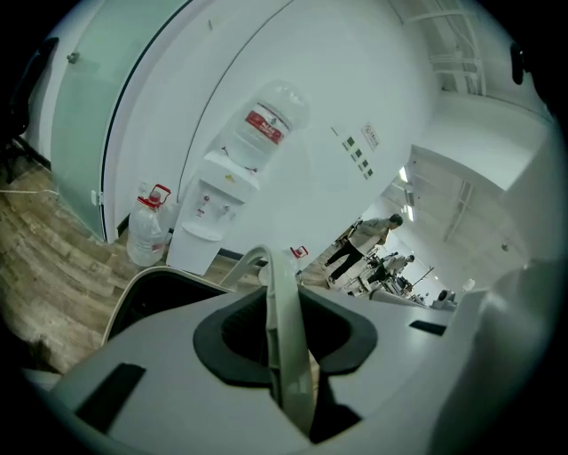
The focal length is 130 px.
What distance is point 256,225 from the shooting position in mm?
1060

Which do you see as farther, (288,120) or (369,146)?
(369,146)

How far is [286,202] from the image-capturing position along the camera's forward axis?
1006mm

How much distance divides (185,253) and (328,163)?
114.3cm

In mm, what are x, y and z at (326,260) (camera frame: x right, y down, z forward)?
(909, 758, 2746)

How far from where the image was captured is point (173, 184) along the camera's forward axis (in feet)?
2.21

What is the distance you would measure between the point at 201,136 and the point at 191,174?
0.755ft

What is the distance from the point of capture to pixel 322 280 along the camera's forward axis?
203.6 centimetres

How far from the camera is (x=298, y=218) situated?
1135mm

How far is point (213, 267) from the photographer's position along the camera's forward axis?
3.302ft

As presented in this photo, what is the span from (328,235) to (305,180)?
70.9cm

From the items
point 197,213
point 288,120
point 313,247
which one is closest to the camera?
point 288,120

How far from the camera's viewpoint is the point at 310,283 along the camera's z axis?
1.76 m

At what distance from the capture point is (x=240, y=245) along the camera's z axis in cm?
114.9

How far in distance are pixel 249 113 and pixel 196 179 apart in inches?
14.16

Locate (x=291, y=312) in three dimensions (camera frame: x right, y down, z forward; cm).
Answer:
(0.6, 6.5, 9.0)

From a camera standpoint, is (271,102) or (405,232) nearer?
(271,102)
